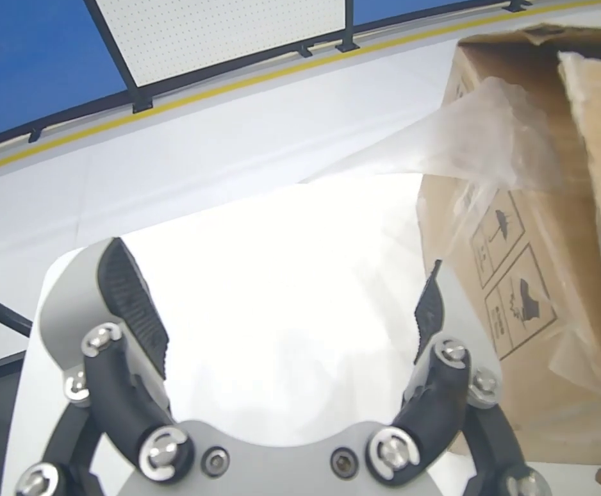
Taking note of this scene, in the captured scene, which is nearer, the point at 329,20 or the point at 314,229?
the point at 314,229

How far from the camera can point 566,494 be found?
0.185 m

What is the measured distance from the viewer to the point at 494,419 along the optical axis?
3.09 inches

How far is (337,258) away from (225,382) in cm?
15.5

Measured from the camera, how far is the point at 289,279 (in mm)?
303

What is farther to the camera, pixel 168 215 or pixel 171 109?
pixel 171 109

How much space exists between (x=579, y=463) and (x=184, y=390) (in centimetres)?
28.8

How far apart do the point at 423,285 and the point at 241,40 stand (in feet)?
7.034

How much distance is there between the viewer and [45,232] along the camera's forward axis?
4.345 feet

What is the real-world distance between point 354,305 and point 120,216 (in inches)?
54.63

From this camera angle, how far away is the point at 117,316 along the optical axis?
0.081 meters

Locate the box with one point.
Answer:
(556, 267)

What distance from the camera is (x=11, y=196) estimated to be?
152.6cm

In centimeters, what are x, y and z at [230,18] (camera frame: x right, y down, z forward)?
(-42.0, -138.4, 176.3)

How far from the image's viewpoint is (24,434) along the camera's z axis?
23.5 cm

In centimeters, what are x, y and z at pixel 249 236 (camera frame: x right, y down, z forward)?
(-5.6, -1.3, 34.0)

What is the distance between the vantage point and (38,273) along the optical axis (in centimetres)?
117.6

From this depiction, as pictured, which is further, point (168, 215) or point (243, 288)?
point (168, 215)
